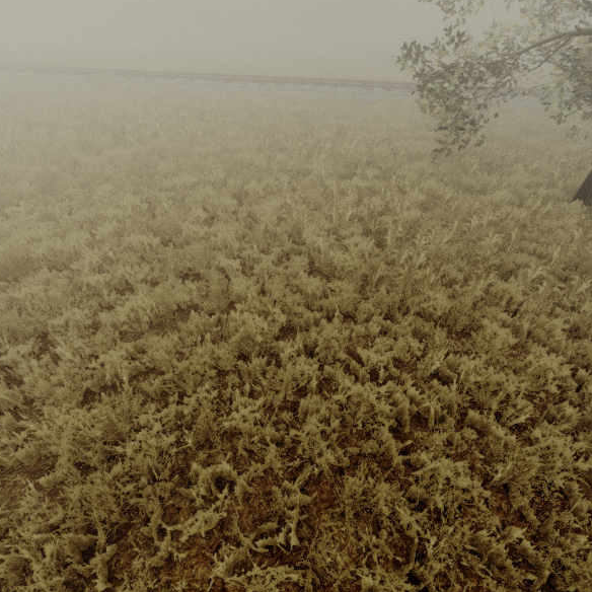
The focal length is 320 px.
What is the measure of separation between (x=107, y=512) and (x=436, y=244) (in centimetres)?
663

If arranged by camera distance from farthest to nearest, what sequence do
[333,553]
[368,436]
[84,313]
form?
1. [84,313]
2. [368,436]
3. [333,553]

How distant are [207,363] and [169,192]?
5841 millimetres

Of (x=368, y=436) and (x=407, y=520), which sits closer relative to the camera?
(x=407, y=520)

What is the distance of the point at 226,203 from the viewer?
7.71 metres

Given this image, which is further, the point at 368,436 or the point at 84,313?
the point at 84,313

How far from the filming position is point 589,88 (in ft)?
26.7

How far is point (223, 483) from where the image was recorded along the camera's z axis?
12.0 ft

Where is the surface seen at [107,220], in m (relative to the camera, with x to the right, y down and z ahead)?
(-4.02, -1.62, 7.01)

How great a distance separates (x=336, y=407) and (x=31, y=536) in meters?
3.18

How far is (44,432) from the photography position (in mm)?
3498

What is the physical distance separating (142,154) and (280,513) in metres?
10.4

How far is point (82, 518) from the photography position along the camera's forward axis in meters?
3.14

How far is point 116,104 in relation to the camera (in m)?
15.7

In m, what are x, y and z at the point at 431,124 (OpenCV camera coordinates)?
(6.20, -7.85, 14.68)

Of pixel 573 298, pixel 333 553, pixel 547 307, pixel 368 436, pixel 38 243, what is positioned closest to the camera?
pixel 333 553

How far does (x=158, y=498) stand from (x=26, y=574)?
4.26 ft

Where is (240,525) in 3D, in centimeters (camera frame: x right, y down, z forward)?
(-56, 236, 336)

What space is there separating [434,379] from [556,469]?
1.50 meters

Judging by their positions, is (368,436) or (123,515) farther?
(368,436)

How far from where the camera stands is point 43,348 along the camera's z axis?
5.06 m

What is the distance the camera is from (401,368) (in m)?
4.87
